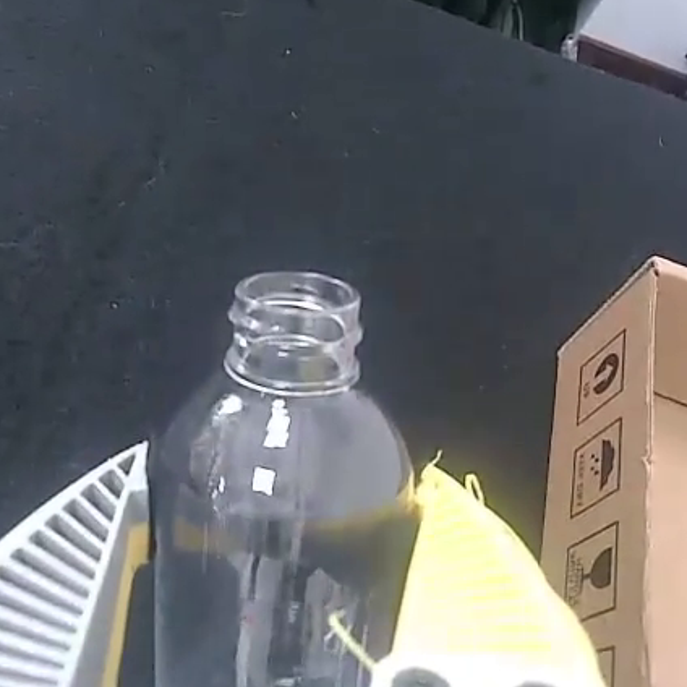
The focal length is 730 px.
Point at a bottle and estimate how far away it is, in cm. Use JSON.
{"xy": [285, 516], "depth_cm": 10.7}
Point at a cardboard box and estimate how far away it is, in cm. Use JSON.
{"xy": [663, 527], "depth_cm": 23.4}
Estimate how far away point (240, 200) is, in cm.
27.8
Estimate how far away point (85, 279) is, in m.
0.245
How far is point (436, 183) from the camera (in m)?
0.303
